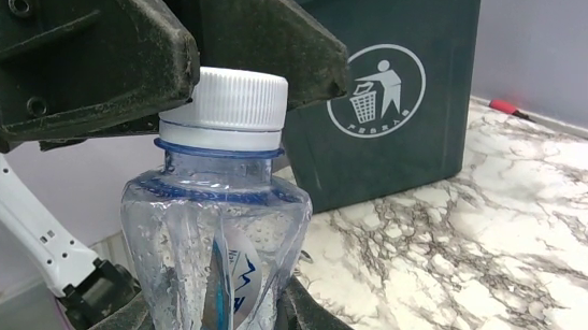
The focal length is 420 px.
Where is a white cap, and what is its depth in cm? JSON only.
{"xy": [235, 112], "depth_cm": 9.6}
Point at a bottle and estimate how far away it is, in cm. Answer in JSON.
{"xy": [214, 228], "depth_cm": 10.2}
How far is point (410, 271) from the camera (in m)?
0.561
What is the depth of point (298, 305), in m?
0.106
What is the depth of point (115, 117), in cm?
10.1
